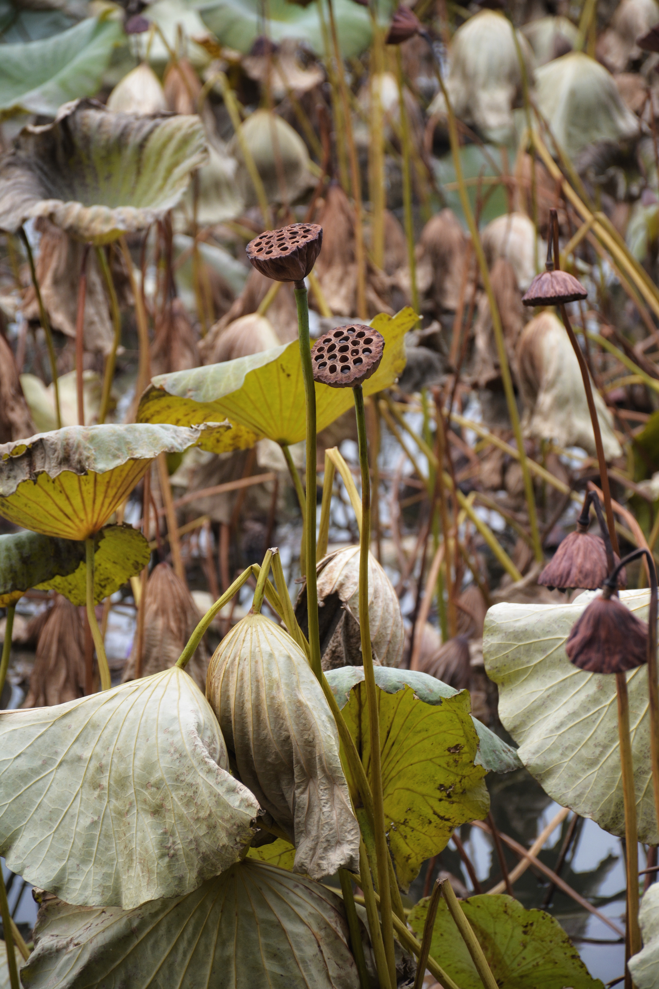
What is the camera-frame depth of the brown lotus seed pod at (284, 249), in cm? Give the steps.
Opposite edges: (246, 249), (320, 249)
Physical size across the line of sight ~ 9.2 cm
Size in pixels = 320 - 246 = 74 px
Focal length ~ 2680 px
Depth = focal length * physical size / size in pixels = 2680 * 9.2 / 74 = 333.2 cm
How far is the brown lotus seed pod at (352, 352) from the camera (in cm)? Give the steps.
Opposite edges: (311, 355), (382, 355)
Physical size across the line of sight ~ 8.8 cm
Size in pixels = 382 - 311 = 71 px
Depth = focal length * physical size / size in pixels = 2680 * 8.8 / 71 = 332.2 cm
